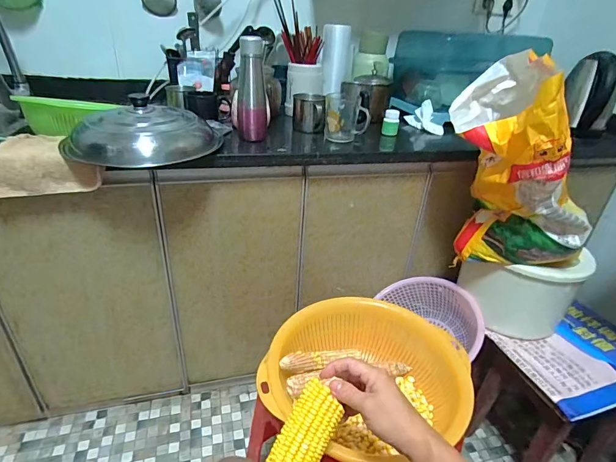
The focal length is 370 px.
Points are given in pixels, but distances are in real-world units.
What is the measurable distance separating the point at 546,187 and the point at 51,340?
118.6 cm

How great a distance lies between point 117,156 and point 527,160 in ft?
2.58

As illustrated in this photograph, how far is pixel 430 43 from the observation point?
3.792ft

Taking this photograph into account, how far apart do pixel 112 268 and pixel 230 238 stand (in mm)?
288

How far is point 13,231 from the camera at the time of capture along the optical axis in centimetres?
79.2

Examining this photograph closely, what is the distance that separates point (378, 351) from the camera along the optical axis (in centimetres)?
71.7

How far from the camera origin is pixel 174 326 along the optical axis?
100.5cm

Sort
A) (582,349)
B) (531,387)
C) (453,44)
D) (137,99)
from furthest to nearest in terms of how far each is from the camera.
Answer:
1. (453,44)
2. (582,349)
3. (531,387)
4. (137,99)

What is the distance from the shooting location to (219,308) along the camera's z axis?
3.328 ft

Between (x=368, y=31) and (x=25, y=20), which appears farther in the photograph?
(x=368, y=31)

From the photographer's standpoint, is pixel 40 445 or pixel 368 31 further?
pixel 368 31

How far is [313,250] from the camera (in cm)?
102.4

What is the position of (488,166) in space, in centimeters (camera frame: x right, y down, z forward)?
(39.8, -14.2, 81.6)

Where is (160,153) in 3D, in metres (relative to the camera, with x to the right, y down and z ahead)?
(-0.308, -0.163, 0.772)

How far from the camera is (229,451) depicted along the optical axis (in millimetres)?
1035

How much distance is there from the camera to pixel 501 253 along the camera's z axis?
86.2 centimetres

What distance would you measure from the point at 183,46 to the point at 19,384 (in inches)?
40.24

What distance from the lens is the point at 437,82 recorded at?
46.60 inches

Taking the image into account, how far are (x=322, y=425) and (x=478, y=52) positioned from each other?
1220 mm

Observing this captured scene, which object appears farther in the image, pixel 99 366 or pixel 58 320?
pixel 99 366

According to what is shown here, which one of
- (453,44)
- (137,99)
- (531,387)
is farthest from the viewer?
(453,44)

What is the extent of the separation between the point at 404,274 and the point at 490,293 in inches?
9.37

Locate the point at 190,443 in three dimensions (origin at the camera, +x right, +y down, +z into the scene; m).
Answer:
(-0.329, 0.598, 1.038)
